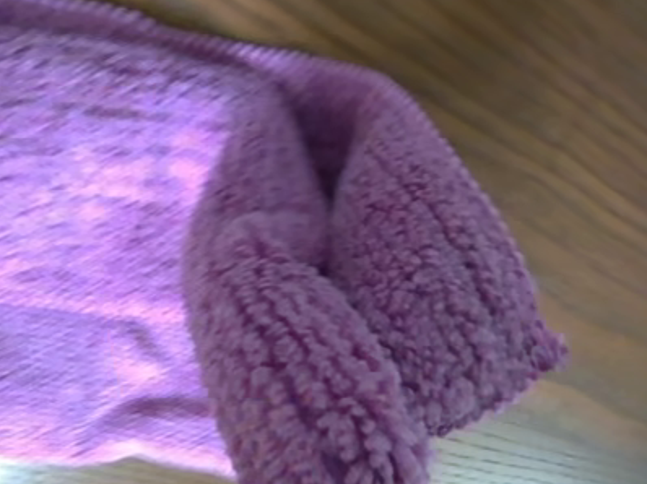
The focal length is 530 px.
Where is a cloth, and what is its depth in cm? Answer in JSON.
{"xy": [155, 252], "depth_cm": 13.8}
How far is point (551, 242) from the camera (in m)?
0.175
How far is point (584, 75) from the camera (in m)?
0.155
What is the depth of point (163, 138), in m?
0.126
